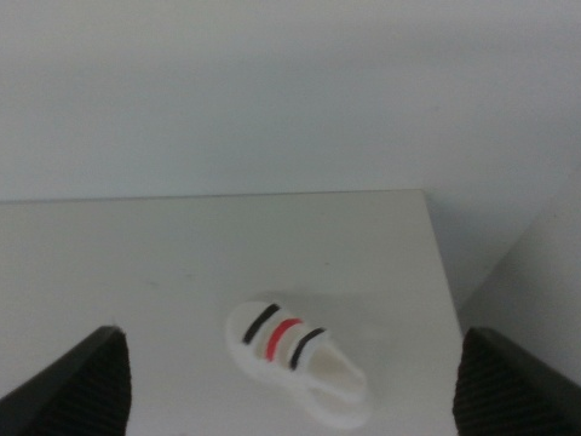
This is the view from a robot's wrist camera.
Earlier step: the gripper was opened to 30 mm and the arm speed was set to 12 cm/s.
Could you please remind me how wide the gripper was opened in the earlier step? 30 mm
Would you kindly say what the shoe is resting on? A pale, flat surface
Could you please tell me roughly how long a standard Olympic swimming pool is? 50 metres
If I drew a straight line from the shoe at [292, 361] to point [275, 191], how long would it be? Straight line: 19.4 cm.
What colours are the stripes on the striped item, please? Black and red
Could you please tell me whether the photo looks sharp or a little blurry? A little blurry
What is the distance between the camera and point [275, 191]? Estimated at 54.0 cm.
